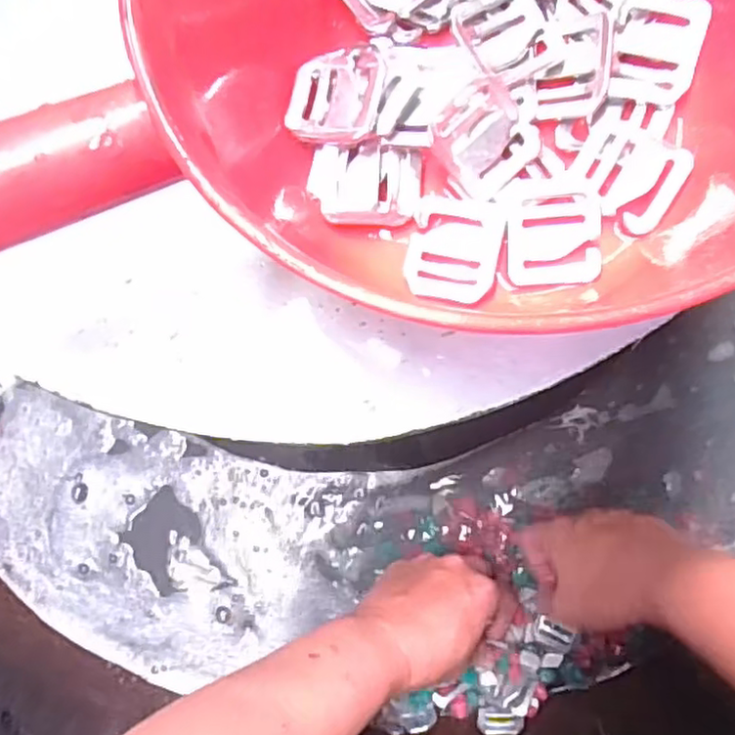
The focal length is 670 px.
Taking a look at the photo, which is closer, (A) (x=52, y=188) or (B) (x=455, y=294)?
(A) (x=52, y=188)

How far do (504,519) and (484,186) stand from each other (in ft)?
1.011

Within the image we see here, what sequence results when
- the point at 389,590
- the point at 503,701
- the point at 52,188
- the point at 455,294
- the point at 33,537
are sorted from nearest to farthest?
the point at 52,188
the point at 455,294
the point at 389,590
the point at 503,701
the point at 33,537

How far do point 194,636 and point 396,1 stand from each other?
1.375 feet

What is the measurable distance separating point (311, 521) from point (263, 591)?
0.060 meters

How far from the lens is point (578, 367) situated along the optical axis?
225mm

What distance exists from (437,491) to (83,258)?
11.88 inches

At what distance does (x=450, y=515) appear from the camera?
468 millimetres

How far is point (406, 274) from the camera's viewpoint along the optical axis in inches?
8.93

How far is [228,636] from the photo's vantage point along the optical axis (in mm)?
470

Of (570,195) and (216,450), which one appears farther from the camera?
(216,450)

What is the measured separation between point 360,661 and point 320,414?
170mm

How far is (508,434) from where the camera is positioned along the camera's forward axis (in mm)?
469

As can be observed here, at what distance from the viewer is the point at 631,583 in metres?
0.350

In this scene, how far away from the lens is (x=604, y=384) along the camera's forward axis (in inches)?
18.34

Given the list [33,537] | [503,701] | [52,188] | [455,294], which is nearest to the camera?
[52,188]

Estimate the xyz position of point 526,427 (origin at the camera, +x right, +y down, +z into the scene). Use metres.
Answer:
(0.112, 0.042, 0.468)

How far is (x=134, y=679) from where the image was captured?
0.471m

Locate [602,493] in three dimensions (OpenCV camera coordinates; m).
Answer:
(0.162, 0.087, 0.459)

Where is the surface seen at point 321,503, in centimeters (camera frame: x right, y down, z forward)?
(-3.3, 9.7, 47.5)

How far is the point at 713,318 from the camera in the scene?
0.470m

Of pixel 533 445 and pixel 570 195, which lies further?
pixel 533 445

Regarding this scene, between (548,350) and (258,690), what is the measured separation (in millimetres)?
191
